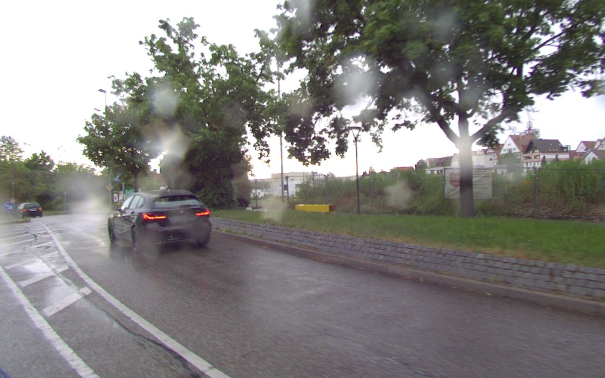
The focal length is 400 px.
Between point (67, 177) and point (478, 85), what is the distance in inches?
2857

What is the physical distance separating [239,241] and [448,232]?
5.80m

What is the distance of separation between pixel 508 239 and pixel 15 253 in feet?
36.9

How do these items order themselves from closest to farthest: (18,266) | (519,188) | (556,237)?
(556,237), (18,266), (519,188)

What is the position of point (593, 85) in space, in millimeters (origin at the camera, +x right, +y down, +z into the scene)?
(5796, -2009, 7743)

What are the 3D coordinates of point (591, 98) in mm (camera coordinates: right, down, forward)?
(5447, -1658, 7312)

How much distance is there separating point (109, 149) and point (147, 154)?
9.11 feet

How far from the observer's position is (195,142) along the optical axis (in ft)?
52.5

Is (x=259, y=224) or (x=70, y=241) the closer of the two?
(x=259, y=224)

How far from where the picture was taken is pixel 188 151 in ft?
55.2

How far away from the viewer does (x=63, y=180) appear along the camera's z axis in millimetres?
68292

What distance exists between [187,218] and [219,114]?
27.5 ft

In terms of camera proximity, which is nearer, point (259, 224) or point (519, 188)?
point (259, 224)

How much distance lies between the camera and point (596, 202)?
50.9 feet

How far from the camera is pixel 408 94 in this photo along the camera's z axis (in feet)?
28.2

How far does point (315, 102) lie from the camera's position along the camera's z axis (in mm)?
11341

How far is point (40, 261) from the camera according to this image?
8.82m

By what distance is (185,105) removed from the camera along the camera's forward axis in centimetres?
1485

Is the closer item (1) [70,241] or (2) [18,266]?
(2) [18,266]

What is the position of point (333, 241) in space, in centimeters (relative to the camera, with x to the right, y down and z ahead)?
(68, 110, 856)

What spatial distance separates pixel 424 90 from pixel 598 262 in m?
4.05

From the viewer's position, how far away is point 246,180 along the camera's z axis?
20.5 metres

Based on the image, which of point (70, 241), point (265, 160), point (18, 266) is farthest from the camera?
point (265, 160)
